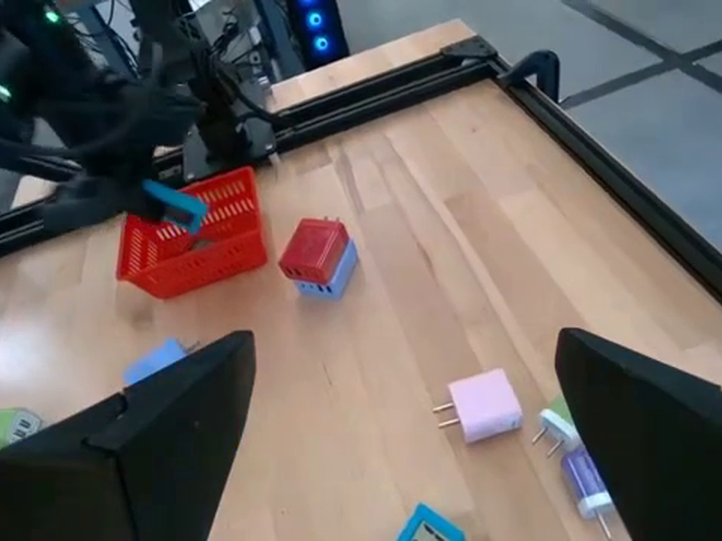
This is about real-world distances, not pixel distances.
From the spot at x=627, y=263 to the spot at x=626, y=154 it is 148 cm.
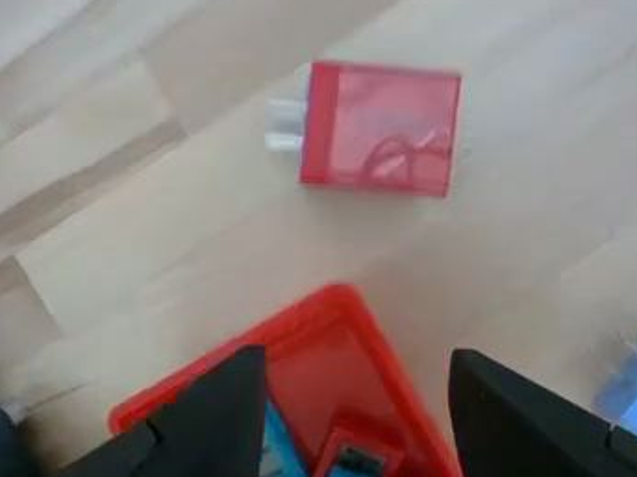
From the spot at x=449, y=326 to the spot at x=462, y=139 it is 9 cm.
